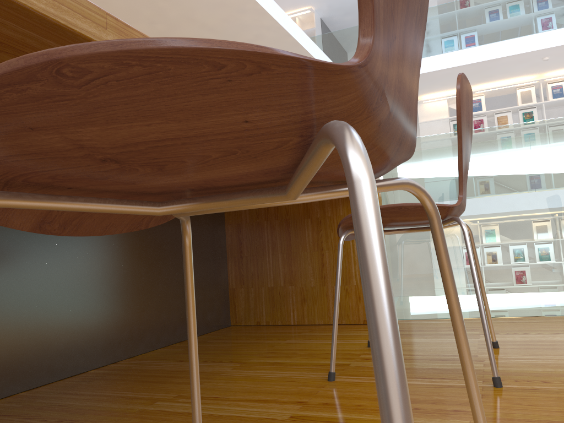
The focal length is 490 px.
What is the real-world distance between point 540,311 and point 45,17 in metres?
1.95

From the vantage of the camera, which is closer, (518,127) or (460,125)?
(460,125)

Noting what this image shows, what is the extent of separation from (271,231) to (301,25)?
7.94m

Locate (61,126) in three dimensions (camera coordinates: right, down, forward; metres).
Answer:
(-0.12, -0.05, 0.26)

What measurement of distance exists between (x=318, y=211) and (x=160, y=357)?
888mm

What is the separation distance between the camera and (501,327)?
1713 mm

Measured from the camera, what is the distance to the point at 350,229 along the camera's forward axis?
1.24 meters

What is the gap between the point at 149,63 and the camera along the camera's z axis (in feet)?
0.73

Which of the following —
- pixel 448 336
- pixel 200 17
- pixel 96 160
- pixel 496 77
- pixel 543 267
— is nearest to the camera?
pixel 96 160

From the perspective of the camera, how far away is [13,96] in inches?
9.9

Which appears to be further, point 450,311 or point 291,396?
point 291,396

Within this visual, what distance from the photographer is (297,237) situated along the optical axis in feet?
6.99

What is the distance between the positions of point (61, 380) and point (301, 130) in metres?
1.33

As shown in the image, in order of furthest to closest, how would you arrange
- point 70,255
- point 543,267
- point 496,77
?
point 496,77
point 543,267
point 70,255

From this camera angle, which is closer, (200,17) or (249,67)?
(249,67)

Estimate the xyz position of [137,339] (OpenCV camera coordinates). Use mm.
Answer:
(-488, 430, 1647)

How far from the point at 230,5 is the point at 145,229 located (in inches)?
160

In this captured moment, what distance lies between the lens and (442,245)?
0.48 metres

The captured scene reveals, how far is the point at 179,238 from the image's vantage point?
1.93m

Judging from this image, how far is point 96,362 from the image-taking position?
1.47 metres

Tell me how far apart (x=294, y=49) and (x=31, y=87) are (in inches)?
243

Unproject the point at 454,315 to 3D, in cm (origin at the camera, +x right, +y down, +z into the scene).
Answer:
(17, 10, 48)

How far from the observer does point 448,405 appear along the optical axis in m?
0.91
